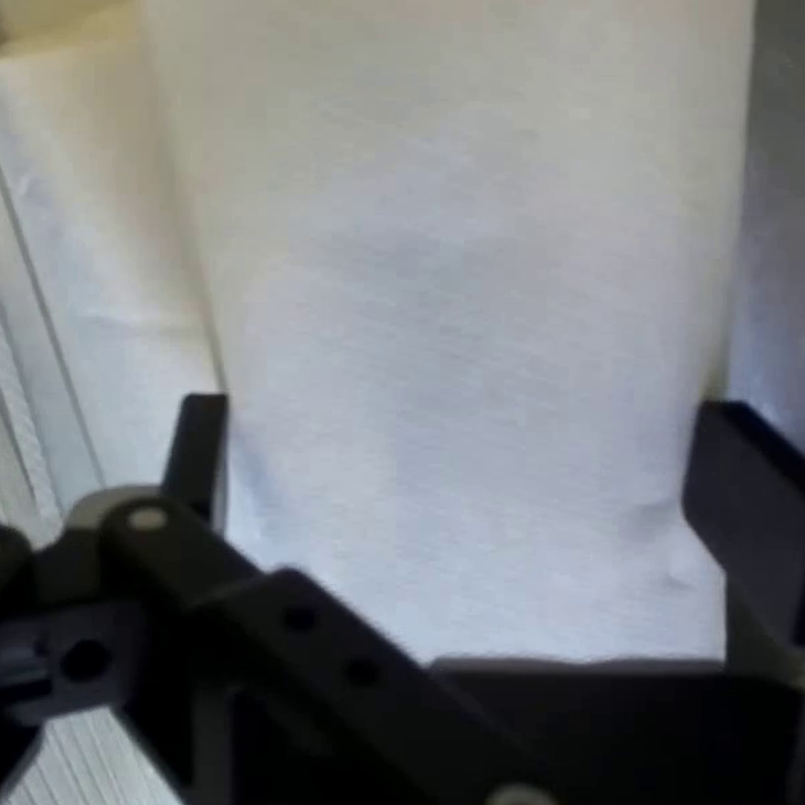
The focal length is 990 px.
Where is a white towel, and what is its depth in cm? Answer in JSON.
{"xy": [469, 255], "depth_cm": 13.9}
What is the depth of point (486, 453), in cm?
15.4
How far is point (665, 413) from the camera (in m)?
0.153
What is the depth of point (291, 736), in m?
0.083
